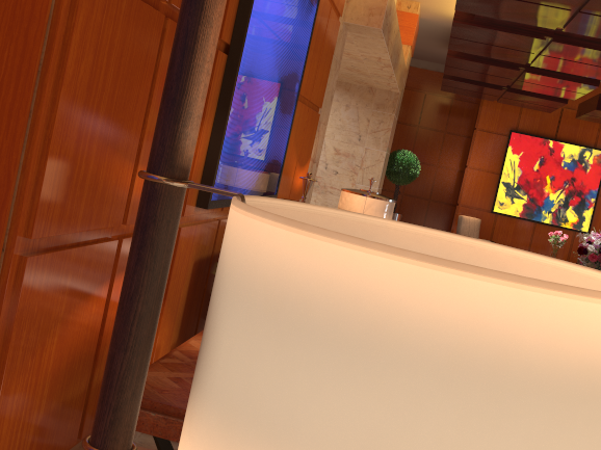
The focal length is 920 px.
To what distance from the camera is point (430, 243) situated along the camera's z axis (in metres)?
0.78

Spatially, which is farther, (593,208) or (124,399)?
(593,208)

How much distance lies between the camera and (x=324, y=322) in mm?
509

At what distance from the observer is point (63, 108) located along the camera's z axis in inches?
98.8

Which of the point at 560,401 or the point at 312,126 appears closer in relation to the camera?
the point at 560,401

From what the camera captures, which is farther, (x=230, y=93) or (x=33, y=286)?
(x=230, y=93)

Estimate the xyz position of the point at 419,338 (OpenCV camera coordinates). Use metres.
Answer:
(0.06, 0.06, 0.49)

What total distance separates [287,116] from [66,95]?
11.4 feet

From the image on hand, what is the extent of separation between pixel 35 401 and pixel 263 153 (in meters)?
2.80

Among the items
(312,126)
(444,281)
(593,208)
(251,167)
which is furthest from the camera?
(593,208)

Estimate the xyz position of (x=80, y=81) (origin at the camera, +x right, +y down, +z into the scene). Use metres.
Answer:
(-0.62, -0.40, 2.58)

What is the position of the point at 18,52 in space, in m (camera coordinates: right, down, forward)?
(-0.74, -0.45, 2.40)

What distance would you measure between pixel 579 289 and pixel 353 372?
130 millimetres

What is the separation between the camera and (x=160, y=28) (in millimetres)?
3165

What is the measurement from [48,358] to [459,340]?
2519mm

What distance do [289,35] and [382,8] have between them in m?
3.26

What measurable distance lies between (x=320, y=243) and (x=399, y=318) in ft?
0.20

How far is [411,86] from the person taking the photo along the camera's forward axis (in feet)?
69.8

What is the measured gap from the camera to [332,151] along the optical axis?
577 inches

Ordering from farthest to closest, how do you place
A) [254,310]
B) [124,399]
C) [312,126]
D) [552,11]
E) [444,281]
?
[552,11]
[312,126]
[124,399]
[254,310]
[444,281]

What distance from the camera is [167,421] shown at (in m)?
2.90

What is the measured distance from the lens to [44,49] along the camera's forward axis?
7.93ft

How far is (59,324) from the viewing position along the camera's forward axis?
2861 mm
